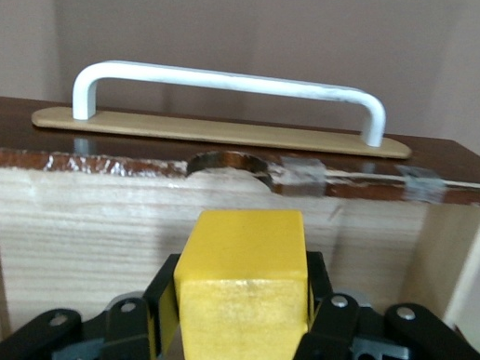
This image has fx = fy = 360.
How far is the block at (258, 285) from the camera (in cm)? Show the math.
Physical span ~ 4.7 cm
Opposite edges: (176, 285), (307, 285)
Span in pixels = 307 - 176 = 131 px
Distance = focal length * physical span / span in pixels = 360 * 4.7 / 131 = 12.9 cm
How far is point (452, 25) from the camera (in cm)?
32.8
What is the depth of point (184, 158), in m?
0.16
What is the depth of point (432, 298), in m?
0.25
